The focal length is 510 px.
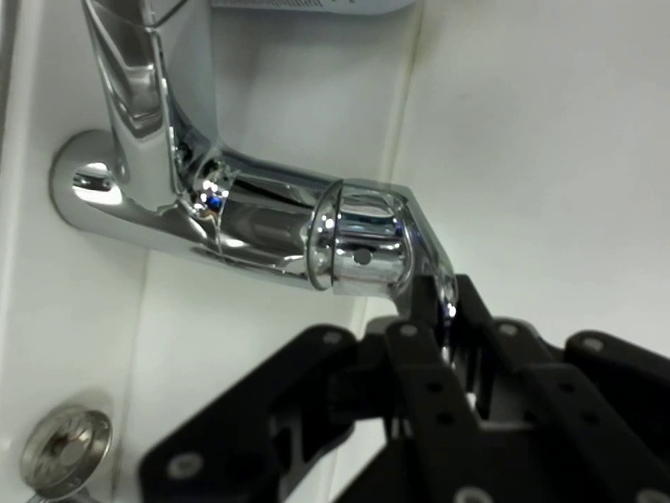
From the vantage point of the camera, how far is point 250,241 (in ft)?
0.762

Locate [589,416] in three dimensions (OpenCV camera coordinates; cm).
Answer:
(4.4, 2.9, 8.9)

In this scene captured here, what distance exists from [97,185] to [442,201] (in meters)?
0.185

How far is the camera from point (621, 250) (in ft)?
0.848

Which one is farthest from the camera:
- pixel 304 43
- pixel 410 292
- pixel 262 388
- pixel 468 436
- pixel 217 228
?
pixel 304 43

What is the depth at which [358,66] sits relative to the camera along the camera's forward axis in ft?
0.967

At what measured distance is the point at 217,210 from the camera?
237 mm

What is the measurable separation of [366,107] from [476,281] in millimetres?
118

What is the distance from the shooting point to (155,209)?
24.8 cm

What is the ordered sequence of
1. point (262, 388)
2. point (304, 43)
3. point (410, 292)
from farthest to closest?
point (304, 43) → point (410, 292) → point (262, 388)

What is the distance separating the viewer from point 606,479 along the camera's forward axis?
7.2 cm

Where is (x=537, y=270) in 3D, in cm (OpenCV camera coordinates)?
(11.0, 1.0, 27.5)

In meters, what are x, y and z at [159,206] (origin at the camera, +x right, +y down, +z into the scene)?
(-0.084, -0.021, 0.245)

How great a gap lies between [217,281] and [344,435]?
0.748 feet

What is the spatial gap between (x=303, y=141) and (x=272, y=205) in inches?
3.67

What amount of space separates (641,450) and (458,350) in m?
0.073

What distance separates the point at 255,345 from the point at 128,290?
9.5cm

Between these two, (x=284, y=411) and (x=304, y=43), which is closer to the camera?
(x=284, y=411)

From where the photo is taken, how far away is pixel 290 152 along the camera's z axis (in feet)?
1.039

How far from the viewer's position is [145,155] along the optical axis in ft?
0.716

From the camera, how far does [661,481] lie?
0.072 m

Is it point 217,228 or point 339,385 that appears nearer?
point 339,385

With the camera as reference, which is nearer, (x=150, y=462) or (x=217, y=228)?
(x=150, y=462)
